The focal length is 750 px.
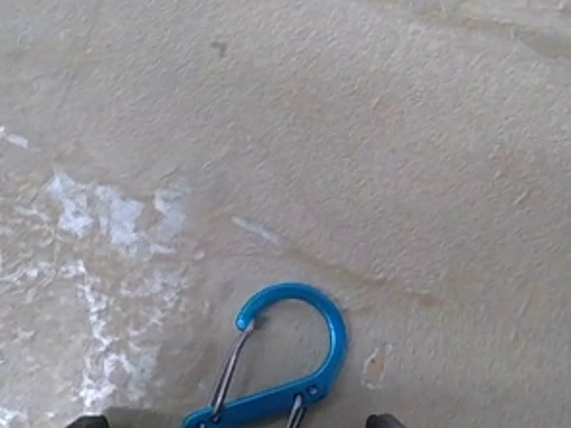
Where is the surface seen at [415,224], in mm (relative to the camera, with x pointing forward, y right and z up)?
(155, 27, -2)

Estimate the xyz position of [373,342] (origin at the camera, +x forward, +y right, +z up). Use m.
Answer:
(0.151, 0.018, -0.026)

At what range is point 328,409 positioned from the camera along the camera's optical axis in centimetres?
14.9

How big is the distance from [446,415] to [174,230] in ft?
0.22

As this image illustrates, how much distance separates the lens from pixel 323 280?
153 millimetres

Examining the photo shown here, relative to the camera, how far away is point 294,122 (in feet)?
0.52

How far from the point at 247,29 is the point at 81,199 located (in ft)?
0.16

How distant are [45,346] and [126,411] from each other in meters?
0.02

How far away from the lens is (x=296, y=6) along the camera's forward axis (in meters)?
0.16

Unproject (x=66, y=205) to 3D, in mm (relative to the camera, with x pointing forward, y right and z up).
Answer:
(155, -45, 2)

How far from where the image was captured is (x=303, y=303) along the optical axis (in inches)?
5.99

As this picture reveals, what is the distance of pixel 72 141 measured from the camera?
15.7 cm

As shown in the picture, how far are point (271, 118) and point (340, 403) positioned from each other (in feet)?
0.20

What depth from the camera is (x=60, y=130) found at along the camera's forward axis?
0.517 ft

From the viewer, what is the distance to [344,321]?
0.15 metres

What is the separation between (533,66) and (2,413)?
0.13 meters

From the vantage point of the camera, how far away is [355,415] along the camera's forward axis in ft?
0.49

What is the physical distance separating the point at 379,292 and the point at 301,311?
0.02m
